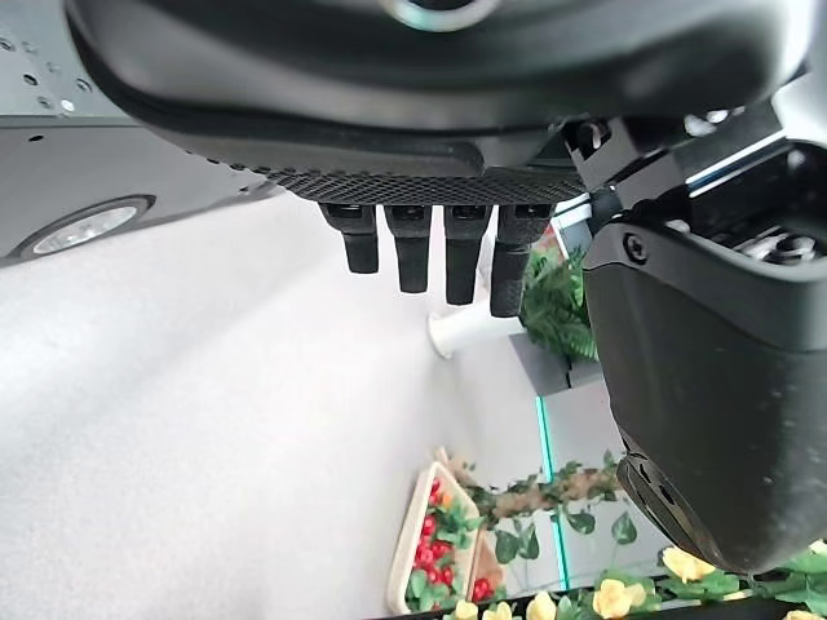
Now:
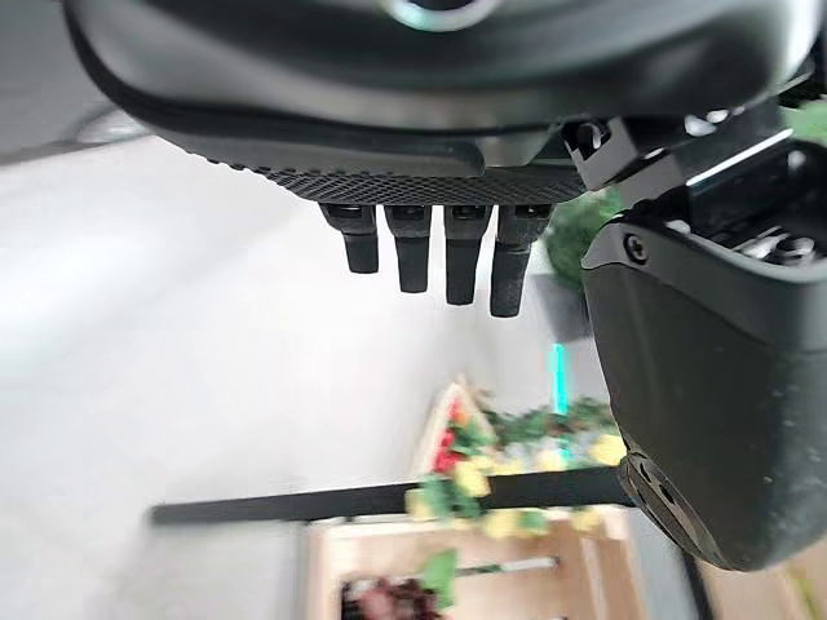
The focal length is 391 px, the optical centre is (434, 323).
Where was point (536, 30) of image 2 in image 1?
on the gripper
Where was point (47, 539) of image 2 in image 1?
out of view
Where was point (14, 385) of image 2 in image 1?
out of view
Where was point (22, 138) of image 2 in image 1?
out of view
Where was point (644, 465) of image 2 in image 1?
on the gripper
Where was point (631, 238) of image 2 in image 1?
on the gripper
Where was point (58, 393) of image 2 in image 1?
out of view
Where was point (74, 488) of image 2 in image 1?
out of view
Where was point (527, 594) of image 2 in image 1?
out of view
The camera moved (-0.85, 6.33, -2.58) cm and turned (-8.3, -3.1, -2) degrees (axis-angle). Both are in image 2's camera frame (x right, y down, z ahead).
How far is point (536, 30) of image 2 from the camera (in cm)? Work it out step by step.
Same point in image 1: it moves with the camera, so can't triangulate
Depth ≈ 4.2 cm
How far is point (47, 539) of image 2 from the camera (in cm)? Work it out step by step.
Same point in image 1: out of view, so can't triangulate
Depth ≈ 47.8 cm
